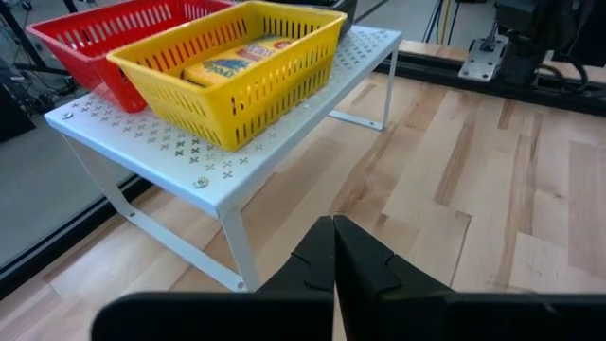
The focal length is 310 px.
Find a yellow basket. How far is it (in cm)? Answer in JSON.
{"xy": [228, 110], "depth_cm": 19.1}
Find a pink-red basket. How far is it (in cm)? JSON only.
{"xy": [82, 34], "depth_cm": 28.4}
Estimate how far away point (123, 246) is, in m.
0.329
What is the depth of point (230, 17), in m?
0.277
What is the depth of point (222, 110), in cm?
18.7
